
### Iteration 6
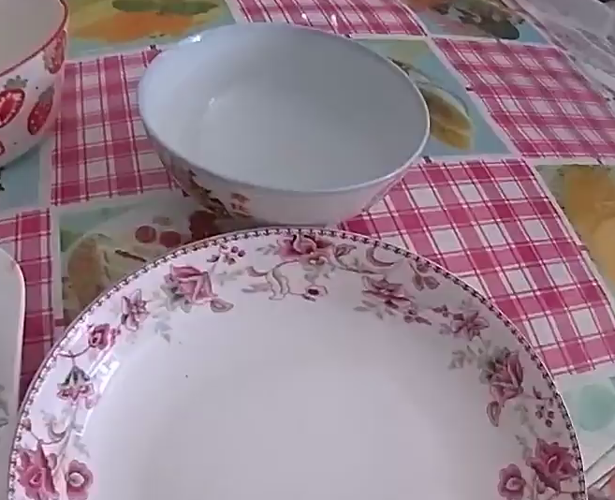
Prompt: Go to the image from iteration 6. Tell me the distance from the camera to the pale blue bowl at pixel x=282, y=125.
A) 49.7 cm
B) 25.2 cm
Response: B)

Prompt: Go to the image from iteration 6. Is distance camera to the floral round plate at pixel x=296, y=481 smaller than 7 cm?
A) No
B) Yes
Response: A)


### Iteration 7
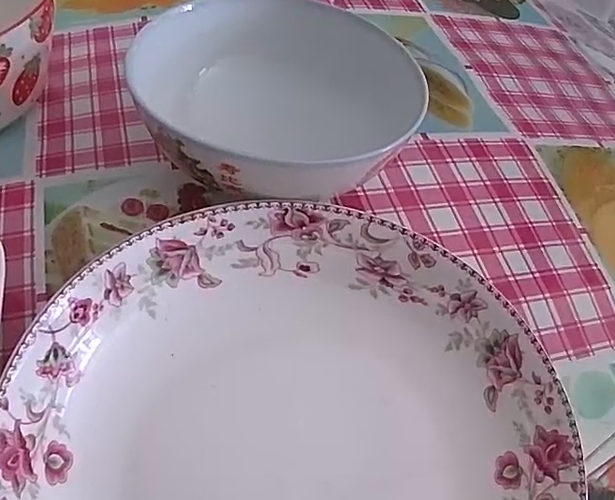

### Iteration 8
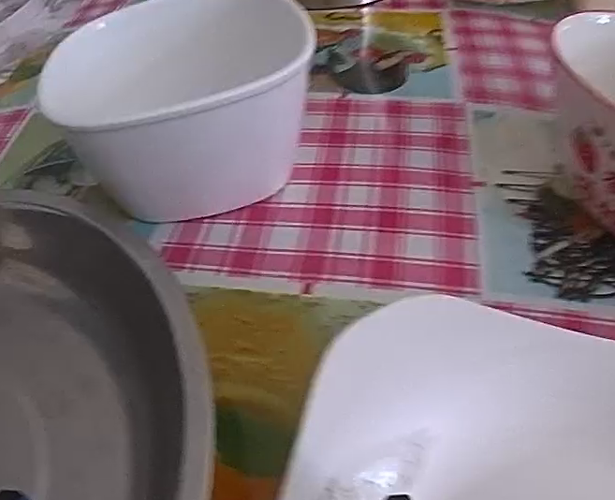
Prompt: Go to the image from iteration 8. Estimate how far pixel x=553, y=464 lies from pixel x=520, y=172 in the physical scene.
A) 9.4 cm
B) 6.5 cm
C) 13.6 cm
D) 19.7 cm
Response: C)

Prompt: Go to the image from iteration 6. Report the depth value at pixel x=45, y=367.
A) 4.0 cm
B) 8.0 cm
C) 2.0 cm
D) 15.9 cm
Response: D)


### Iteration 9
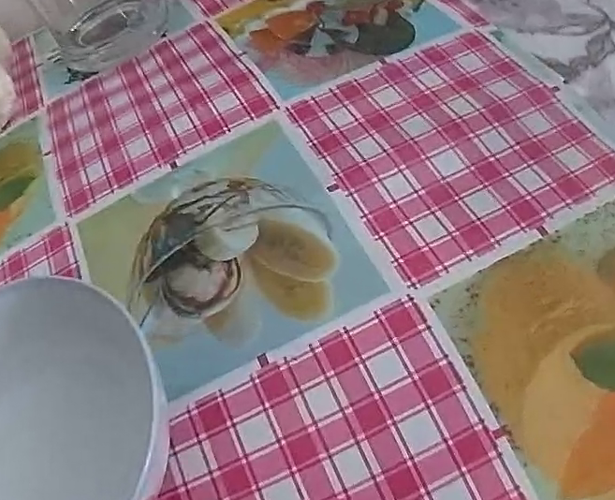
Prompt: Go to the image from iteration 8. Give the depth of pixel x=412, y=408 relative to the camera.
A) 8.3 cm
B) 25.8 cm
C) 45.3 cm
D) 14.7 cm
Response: D)

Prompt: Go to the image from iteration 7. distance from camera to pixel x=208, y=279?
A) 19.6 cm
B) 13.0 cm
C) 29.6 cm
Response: A)

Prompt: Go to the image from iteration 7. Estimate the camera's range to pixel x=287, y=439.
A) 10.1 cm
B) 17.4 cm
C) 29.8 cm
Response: B)

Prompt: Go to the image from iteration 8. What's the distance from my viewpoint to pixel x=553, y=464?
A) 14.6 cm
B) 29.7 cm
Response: A)

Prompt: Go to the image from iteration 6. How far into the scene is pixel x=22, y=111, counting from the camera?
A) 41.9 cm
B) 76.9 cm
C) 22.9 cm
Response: C)

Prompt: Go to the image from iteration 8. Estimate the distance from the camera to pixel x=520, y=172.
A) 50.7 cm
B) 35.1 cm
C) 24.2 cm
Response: C)

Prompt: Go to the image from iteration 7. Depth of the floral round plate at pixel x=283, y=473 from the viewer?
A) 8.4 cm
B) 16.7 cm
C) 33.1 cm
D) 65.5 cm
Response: B)

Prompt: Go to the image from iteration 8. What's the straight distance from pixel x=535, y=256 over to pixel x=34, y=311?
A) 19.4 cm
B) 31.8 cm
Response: A)

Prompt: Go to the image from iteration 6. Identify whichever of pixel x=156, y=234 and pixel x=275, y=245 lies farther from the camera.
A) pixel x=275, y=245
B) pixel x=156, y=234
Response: B)

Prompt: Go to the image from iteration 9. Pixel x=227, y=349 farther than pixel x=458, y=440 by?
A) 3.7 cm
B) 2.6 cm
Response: A)

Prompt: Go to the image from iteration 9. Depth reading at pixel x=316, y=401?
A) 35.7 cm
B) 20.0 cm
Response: B)

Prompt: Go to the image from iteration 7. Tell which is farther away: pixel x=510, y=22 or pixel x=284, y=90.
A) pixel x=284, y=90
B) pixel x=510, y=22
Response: B)

